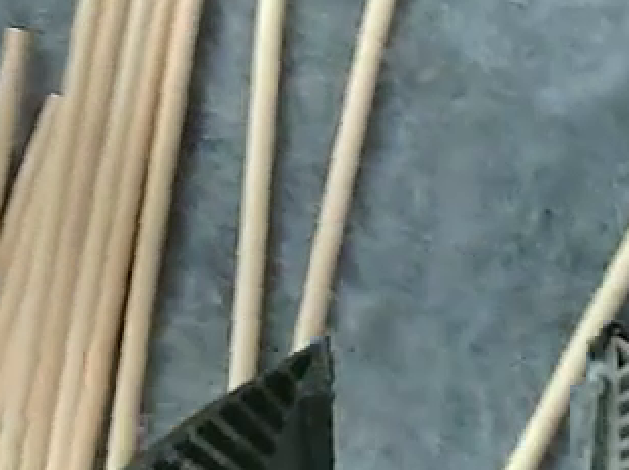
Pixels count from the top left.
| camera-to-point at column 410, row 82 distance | 20.5cm |
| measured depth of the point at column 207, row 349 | 21.5cm |
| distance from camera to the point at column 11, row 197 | 22.9cm |
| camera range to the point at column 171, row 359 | 21.8cm |
